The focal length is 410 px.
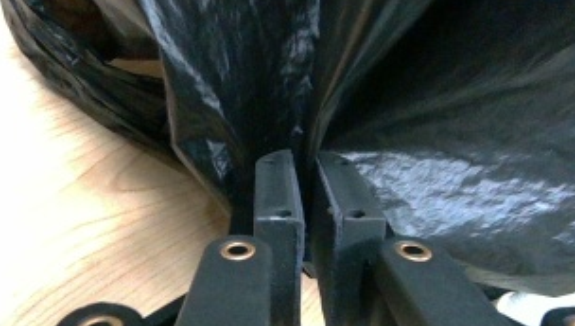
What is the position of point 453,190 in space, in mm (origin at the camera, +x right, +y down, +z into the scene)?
(41, 7, 104)

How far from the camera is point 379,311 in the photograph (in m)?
0.07

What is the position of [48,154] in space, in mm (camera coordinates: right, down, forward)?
(-86, -3, 142)

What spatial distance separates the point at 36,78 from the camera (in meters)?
0.15

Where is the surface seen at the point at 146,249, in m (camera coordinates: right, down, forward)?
(-0.051, 0.031, 0.144)

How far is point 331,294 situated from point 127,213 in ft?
0.31

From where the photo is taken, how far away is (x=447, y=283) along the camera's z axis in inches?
2.58

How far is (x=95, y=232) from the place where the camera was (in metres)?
0.14

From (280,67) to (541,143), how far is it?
0.07 metres

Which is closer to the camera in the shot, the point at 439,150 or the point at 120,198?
the point at 439,150

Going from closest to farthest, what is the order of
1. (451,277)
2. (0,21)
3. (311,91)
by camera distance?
(451,277) → (311,91) → (0,21)

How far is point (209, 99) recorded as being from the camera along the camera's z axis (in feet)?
0.33

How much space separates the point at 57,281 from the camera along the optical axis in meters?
0.12

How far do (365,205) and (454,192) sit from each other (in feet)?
0.12

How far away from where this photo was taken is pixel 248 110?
9.6 centimetres

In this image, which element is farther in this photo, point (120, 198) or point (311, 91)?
point (120, 198)

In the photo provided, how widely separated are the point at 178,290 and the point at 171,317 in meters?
0.08

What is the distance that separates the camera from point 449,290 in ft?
0.21

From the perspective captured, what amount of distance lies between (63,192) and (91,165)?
15mm

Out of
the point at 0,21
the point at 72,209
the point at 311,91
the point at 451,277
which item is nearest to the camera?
the point at 451,277

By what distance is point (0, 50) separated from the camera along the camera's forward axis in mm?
153

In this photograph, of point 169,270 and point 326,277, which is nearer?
point 326,277

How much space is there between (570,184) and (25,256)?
152 millimetres
